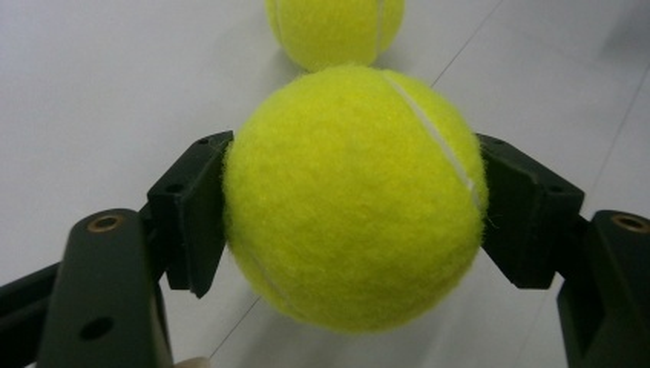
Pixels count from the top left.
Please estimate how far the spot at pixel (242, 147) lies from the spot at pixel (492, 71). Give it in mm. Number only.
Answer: 166
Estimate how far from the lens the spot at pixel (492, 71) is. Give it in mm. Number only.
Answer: 188
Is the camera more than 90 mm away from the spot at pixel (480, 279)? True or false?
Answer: True.
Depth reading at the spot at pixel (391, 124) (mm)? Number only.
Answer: 72
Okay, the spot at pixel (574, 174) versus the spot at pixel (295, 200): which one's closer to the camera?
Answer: spot at pixel (295, 200)
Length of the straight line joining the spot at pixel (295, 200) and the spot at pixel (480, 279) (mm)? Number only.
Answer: 100
